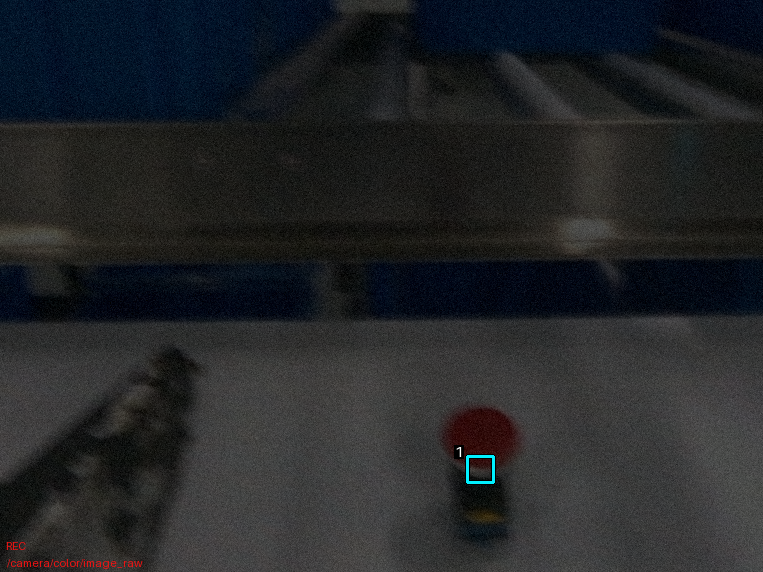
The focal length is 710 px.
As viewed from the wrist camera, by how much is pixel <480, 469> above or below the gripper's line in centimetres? 21.9 cm down
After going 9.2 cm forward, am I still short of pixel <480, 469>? yep
